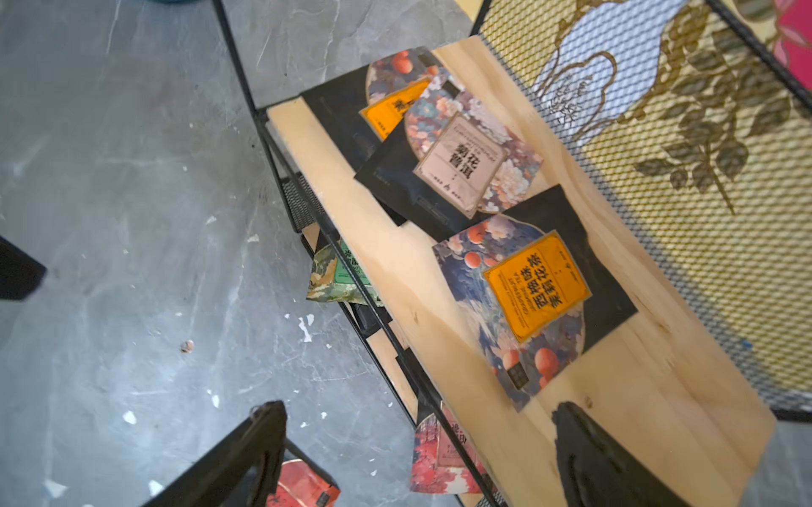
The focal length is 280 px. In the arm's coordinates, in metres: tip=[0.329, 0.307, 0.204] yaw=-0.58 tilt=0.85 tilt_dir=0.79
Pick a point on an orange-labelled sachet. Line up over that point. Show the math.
Orange-labelled sachet: at (536, 286)
Spot straight below the gripper: (370, 386)
Error right in the picture ~ 0.067 m
Error up in the picture ~ 0.052 m
Picture right, in the arm's axes = (cos(yaw), sin(yaw)) = (cos(-0.58), sin(-0.58)) = (0.836, -0.548)
Picture up, in the arm's axes = (-sin(yaw), cos(yaw)) = (0.548, 0.836)
Move = error right * picture right + error up * picture up = 0.067 * (0.836, -0.548) + 0.052 * (0.548, 0.836) = (0.085, 0.007) m
Target = tip + move = (0.329, 0.307) + (0.085, 0.007) = (0.414, 0.314) m
Distance to move = sqrt(0.085**2 + 0.007**2) = 0.085 m
Lined up already (within 0.02 m)? 0.085 >= 0.02, so no
